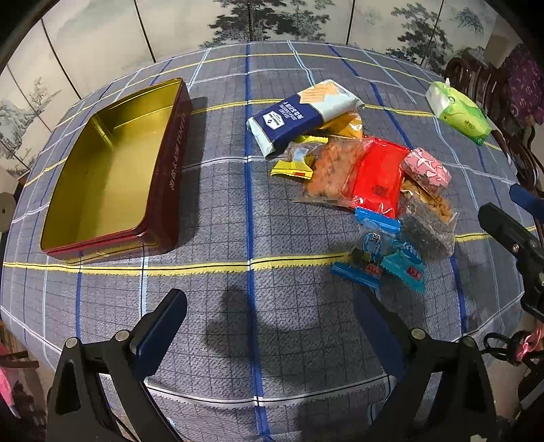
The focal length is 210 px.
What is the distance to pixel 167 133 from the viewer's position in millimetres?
165

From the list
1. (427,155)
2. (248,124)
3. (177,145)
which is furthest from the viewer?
(248,124)

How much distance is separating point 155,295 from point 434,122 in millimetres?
451

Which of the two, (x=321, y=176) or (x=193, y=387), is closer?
(x=193, y=387)

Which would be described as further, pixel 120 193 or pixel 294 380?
pixel 120 193

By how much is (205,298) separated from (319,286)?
0.295 feet

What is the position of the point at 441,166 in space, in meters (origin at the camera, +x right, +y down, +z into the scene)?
(0.167, -0.064, 0.148)

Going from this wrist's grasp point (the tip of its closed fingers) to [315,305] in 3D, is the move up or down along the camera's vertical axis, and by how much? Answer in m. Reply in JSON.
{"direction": "down", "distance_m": 0.021}

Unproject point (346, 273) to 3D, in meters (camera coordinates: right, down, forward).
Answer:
(0.060, 0.033, 0.157)

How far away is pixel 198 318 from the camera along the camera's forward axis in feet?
0.48

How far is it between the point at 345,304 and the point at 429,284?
9.2 centimetres

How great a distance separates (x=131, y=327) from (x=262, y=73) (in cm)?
39.9

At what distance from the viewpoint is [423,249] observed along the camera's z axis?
149 millimetres

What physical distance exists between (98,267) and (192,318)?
5.03 inches

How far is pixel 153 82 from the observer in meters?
0.31

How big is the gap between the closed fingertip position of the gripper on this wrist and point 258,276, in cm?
3.0

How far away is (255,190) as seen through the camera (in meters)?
0.19

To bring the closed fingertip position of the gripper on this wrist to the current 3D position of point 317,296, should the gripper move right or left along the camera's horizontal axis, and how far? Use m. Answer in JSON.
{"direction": "right", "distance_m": 0.035}

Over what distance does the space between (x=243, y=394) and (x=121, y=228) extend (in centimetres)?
19.9

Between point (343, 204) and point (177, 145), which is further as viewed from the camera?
point (177, 145)

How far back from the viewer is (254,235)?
173 millimetres

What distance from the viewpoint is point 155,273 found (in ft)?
0.54

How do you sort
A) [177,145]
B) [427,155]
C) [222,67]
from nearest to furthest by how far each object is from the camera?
1. [427,155]
2. [177,145]
3. [222,67]

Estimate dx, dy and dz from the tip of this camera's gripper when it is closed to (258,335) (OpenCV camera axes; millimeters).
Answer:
(-9, 42, 10)

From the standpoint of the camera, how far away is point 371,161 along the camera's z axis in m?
0.19

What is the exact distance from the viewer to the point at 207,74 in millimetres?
297

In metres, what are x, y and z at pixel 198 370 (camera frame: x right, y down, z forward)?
(-0.056, 0.106, 0.127)
